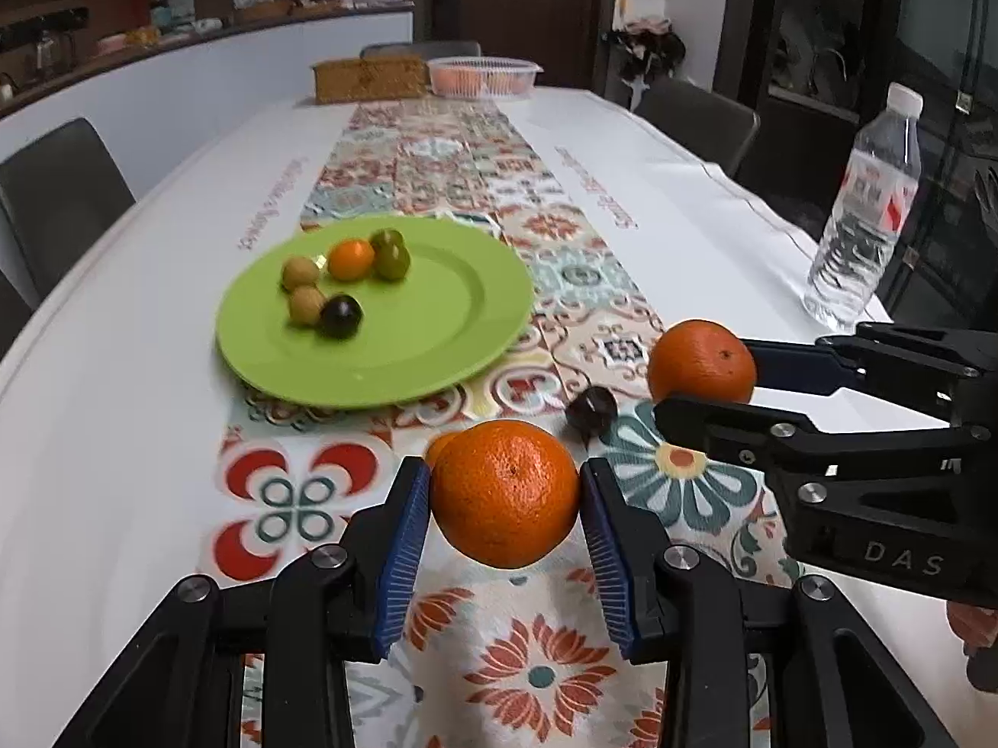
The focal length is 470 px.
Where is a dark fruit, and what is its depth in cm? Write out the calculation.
Position in the image: (589, 412)
Edge pixels: (576, 430), (612, 394)
Size in pixels = sqrt((612 - 576)^2 + (430 - 394)^2) = 51 px
Actual size ≈ 2.6 cm
Depth = focal length * actual size / size in pixels = 470 * 2.6 / 51 = 24.0 cm
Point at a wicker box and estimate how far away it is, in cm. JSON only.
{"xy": [367, 77], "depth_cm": 87.8}
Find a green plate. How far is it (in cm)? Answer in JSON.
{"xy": [434, 319], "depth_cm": 30.7}
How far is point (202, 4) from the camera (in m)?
1.379
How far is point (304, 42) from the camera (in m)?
1.490
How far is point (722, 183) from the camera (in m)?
0.603
